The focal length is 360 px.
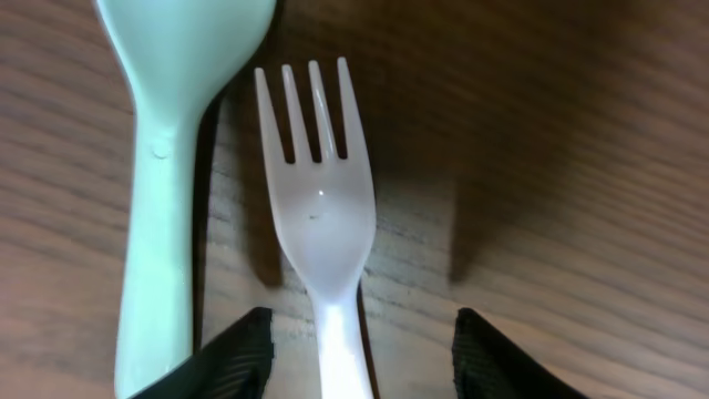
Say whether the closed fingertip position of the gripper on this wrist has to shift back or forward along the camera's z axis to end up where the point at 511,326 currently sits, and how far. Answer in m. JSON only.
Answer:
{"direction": "forward", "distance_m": 0.018}

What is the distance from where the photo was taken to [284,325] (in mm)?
110

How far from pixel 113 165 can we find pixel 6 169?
0.026 metres

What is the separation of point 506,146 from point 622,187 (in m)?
0.035

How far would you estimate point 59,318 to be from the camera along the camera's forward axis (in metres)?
0.107

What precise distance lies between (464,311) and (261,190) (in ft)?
0.195

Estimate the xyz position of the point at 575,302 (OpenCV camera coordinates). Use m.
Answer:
(0.067, 0.031, 0.110)

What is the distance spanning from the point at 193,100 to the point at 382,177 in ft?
0.152

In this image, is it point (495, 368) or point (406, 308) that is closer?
point (495, 368)

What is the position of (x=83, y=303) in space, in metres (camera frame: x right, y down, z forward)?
(-0.081, 0.030, 0.105)

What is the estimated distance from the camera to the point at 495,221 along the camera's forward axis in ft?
0.318

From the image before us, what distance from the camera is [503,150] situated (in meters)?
0.089

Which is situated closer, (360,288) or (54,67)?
(54,67)

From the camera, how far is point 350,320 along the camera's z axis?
10.7cm

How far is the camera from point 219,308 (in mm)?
107

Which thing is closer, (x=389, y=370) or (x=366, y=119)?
(x=366, y=119)

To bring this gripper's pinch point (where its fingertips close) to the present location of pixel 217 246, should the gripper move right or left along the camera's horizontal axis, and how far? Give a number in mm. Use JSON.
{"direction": "left", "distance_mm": 37}

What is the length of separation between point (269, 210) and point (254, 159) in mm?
14

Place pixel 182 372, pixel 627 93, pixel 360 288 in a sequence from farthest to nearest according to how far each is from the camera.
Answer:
pixel 360 288
pixel 627 93
pixel 182 372

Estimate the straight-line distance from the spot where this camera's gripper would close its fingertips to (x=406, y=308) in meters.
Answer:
0.021

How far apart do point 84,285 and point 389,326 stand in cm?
9.0

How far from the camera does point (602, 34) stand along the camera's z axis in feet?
0.257

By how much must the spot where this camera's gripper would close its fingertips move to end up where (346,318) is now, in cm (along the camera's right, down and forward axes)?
(-0.2, 0.1, 1.1)

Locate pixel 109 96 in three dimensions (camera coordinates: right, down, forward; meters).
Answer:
(-0.056, -0.023, 0.081)

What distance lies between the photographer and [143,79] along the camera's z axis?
0.071 meters

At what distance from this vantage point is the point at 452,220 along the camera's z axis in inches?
3.80

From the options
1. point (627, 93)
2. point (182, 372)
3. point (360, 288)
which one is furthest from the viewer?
point (360, 288)
